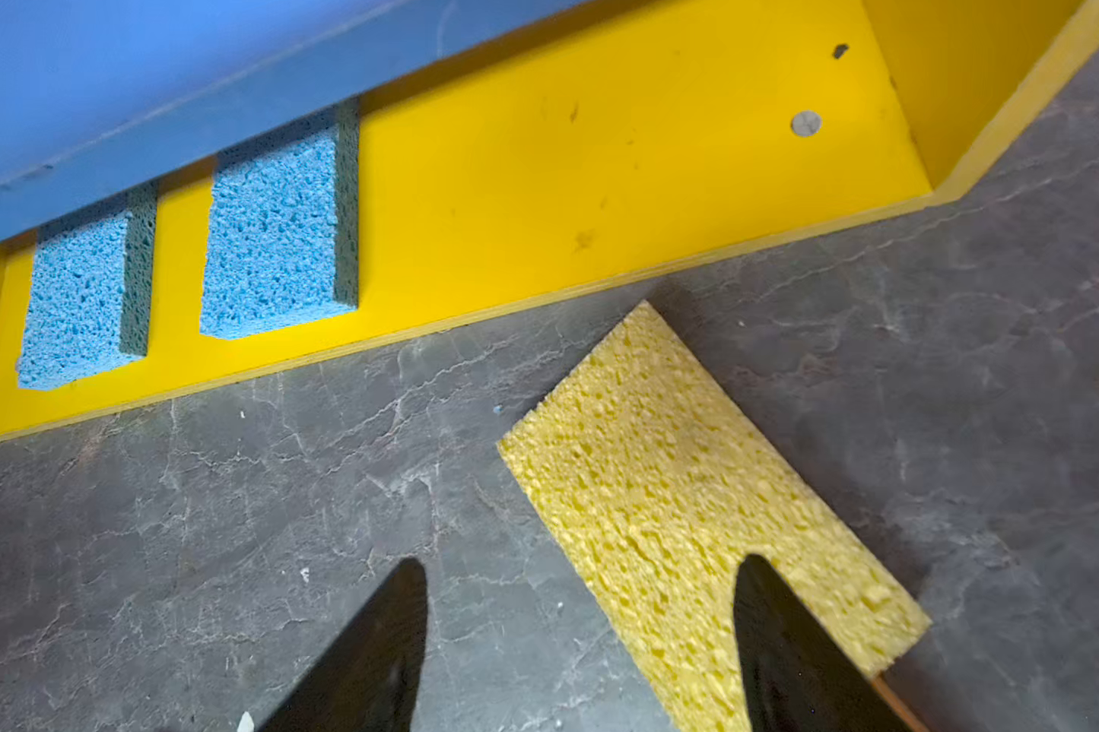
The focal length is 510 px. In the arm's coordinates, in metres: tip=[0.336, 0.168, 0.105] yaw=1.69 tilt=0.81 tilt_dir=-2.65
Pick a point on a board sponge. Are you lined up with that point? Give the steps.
Board sponge: pixel (655, 482)
Going straight down, the gripper lands at: (652, 528)
Offset right in the image ≈ 0.002 m
Offset up in the image ≈ 0.013 m
Image right, in the arm's axes = (cos(yaw), sin(yaw)) = (cos(1.69), sin(1.69)) = (-0.119, 0.993)
Image up, in the arm's axes = (-sin(yaw), cos(yaw)) = (-0.993, -0.119)
Move = offset right × image right + offset up × image up = 0.002 × (-0.119, 0.993) + 0.013 × (-0.993, -0.119) = (-0.013, 0.000) m
Target = tip + move = (0.336, 0.168) + (-0.013, 0.000) = (0.323, 0.168) m
Distance to move = √((-0.013)² + 0.000²) = 0.013 m
Lined up (within 0.02 m)? 0.013 < 0.02, so yes
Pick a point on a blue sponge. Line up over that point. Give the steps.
Blue sponge: pixel (281, 276)
Going straight down, the gripper lands at: (652, 528)
Offset right in the image ≈ -0.156 m
Offset up in the image ≈ 0.092 m
Image right, in the arm's axes = (cos(yaw), sin(yaw)) = (cos(1.69), sin(1.69)) = (-0.119, 0.993)
Image up, in the arm's axes = (-sin(yaw), cos(yaw)) = (-0.993, -0.119)
Move = offset right × image right + offset up × image up = -0.156 × (-0.119, 0.993) + 0.092 × (-0.993, -0.119) = (-0.073, -0.166) m
Target = tip + move = (0.336, 0.168) + (-0.073, -0.166) = (0.263, 0.002) m
Distance to move = √((-0.073)² + (-0.166)²) = 0.181 m
Lined up before the move (within 0.02 m)? 0.181 ≥ 0.02, so no
